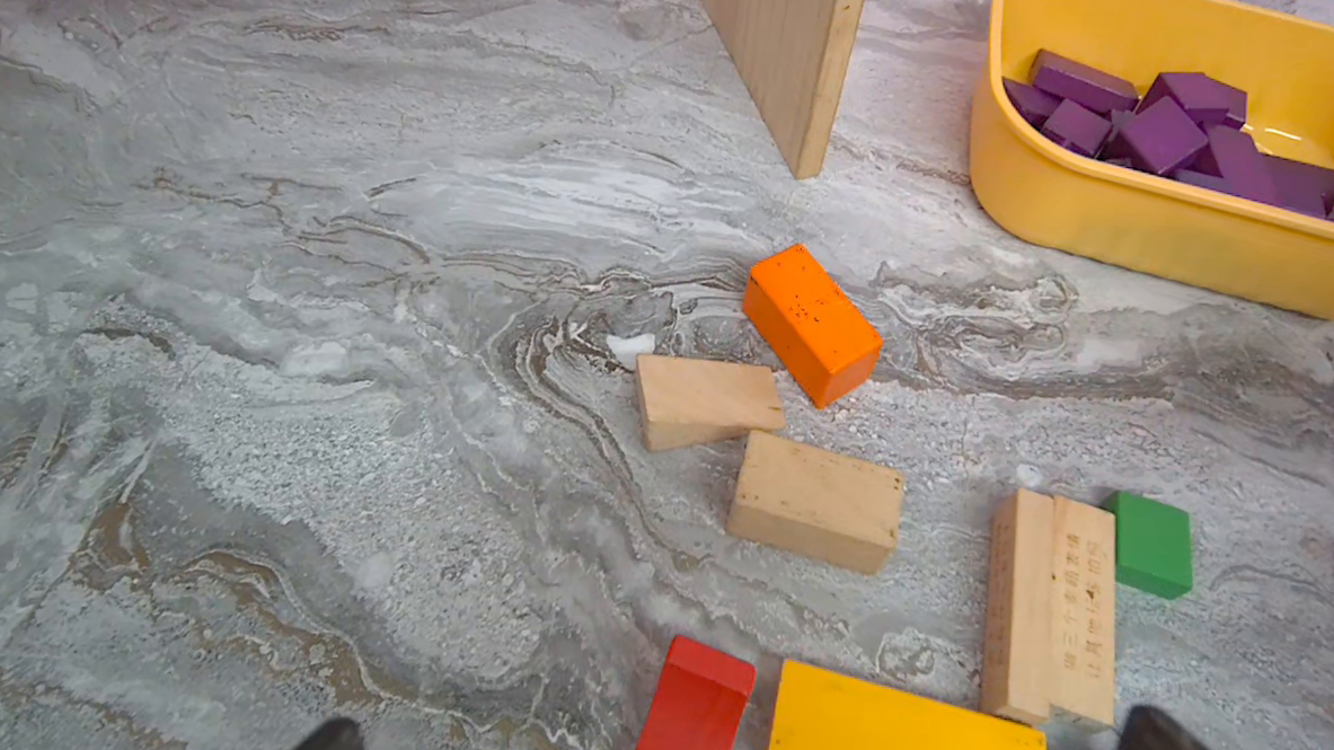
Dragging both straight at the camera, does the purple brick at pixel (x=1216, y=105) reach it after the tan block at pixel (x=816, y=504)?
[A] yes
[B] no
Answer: A
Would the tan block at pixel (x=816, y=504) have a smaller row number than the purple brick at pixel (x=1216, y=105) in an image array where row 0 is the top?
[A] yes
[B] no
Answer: B
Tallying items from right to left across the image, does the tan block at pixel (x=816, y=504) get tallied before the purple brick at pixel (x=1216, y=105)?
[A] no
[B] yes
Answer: A
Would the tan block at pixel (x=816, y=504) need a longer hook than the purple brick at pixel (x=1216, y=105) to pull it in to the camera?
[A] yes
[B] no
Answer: B
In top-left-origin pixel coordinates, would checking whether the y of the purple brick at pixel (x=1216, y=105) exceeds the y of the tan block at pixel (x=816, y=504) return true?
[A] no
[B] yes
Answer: A
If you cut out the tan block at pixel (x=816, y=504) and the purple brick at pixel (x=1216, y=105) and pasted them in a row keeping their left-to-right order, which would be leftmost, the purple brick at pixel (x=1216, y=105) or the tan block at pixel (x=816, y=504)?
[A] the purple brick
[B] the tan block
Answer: B
